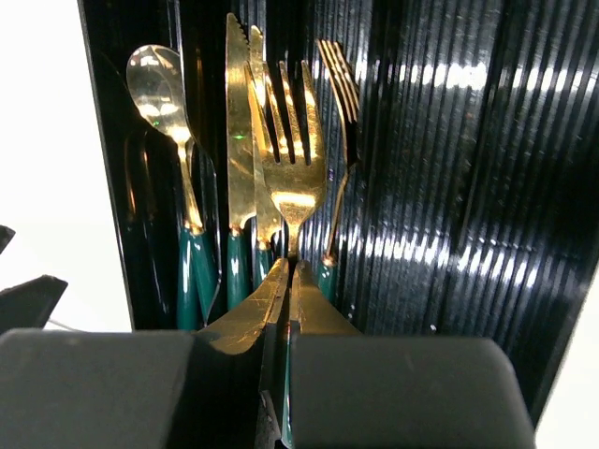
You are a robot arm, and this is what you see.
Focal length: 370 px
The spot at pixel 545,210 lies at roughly 0.16 m from the camera.
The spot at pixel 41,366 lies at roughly 0.03 m from the camera.
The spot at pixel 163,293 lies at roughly 0.24 m from the camera.
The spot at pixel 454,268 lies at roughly 0.18 m from the camera.
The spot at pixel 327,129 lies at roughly 0.18 m from the camera.
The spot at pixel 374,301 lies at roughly 0.20 m from the camera.
